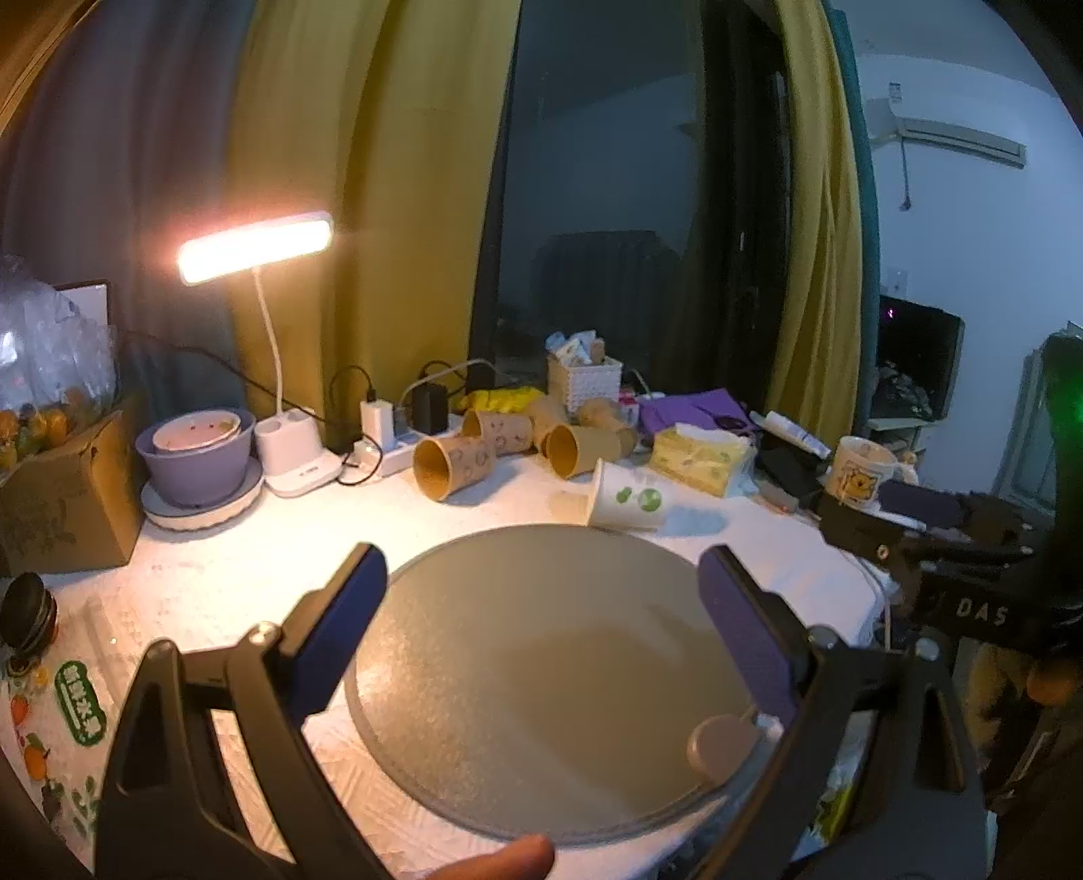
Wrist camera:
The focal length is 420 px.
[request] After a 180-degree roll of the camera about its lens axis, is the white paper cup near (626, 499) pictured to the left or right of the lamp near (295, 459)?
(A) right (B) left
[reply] B
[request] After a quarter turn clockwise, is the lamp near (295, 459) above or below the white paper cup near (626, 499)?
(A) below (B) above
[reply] B
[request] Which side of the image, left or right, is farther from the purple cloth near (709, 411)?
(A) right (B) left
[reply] B
